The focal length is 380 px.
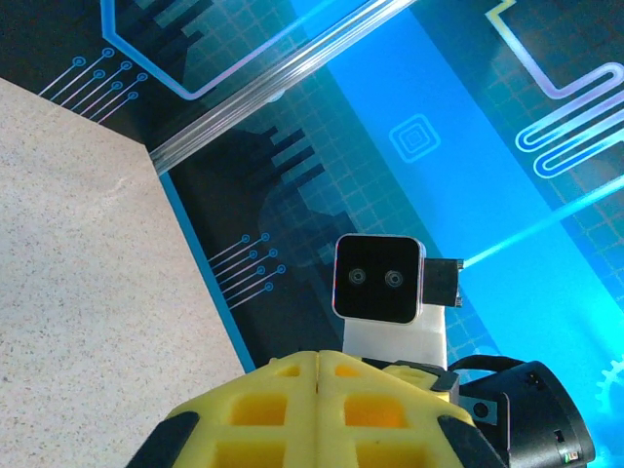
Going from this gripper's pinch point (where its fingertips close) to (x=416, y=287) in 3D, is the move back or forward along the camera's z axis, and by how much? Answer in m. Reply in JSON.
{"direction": "forward", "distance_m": 0.085}

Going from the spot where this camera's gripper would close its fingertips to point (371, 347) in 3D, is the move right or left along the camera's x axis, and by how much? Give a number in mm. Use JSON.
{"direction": "right", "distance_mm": 30}

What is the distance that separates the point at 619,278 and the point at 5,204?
859 mm

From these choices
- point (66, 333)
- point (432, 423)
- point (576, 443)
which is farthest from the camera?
point (66, 333)

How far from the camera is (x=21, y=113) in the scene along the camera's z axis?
0.518m

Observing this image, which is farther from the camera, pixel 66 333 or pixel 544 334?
pixel 544 334

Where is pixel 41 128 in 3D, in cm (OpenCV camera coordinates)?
(-38.7, -15.1, 53.7)

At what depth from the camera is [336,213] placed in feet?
2.420

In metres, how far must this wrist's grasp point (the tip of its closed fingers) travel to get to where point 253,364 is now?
0.696

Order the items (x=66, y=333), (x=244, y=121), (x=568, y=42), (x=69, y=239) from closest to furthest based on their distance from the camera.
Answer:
(x=66, y=333) → (x=69, y=239) → (x=568, y=42) → (x=244, y=121)

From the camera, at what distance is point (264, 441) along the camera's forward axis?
5.7 centimetres

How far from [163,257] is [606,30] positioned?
84.4 cm

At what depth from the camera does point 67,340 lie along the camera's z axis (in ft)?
1.316

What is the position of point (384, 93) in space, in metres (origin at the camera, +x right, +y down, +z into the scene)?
(0.142, -0.274, 0.738)

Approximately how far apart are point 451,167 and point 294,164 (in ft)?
0.991

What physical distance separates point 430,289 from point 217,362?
531 mm

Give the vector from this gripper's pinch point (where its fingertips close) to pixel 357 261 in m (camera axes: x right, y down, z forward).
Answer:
(0.021, -0.020, 0.096)

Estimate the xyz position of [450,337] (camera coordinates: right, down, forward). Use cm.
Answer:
(24.1, 18.1, 65.7)

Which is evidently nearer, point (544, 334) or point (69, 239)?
point (69, 239)

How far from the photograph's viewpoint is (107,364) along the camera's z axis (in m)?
0.431

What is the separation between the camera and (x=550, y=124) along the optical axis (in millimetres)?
649

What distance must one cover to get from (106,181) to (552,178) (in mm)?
743

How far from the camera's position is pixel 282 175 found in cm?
77.8

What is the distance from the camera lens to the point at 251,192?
793 millimetres

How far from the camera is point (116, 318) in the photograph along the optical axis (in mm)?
480

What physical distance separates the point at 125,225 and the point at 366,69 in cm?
53.4

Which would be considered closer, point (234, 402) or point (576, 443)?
point (234, 402)
